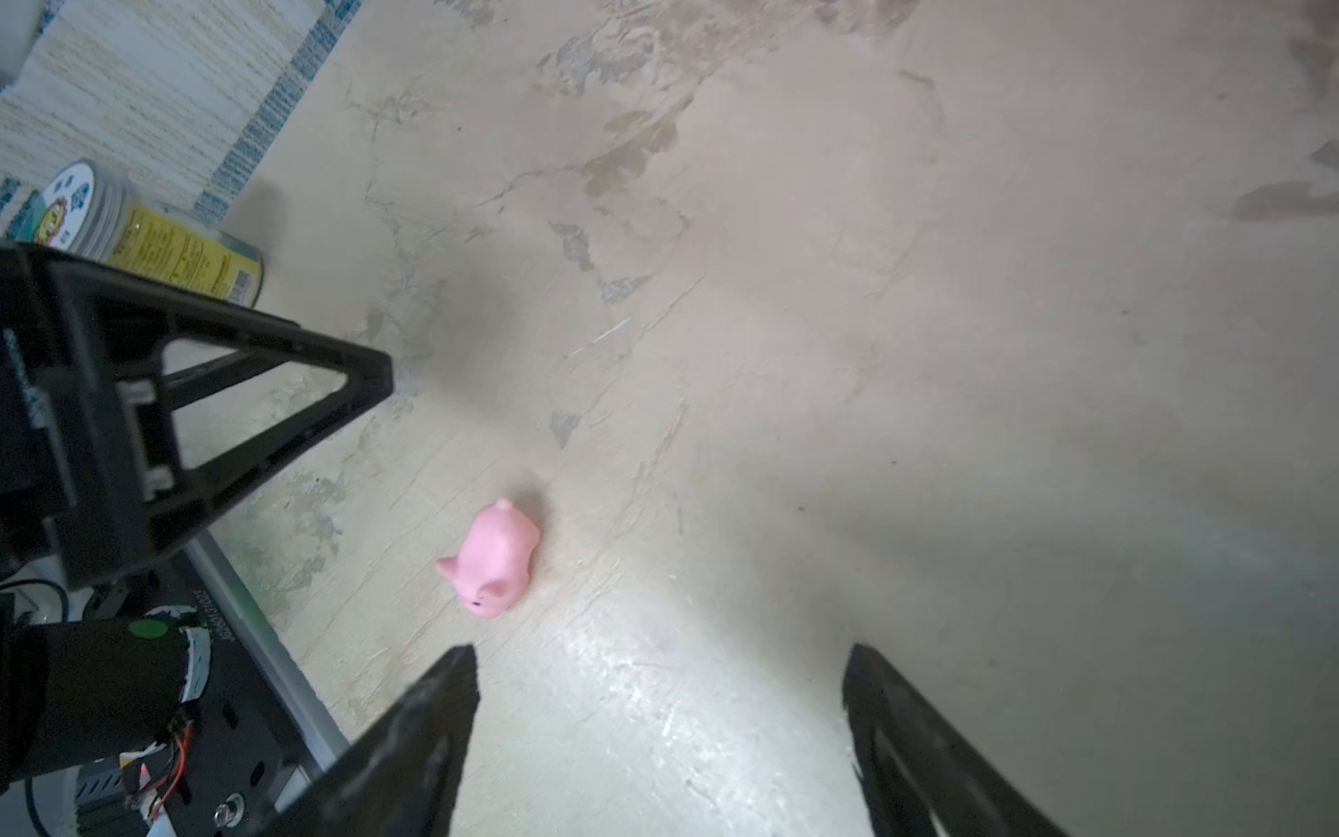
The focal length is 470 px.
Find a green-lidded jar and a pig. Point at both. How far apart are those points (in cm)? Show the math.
Green-lidded jar: pixel (145, 232), depth ≈ 28.1 cm
Pig: pixel (492, 559), depth ≈ 19.8 cm
Difference in the image plane ≈ 28.6 cm
Depth difference = 28.1 − 19.8 = 8.3 cm
Straight-line distance = √(difference in the image plane² + depth difference²) = √(28.6² + 8.3²) = 29.8 cm
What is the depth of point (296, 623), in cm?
25.5
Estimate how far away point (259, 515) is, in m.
0.283
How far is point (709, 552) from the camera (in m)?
0.194
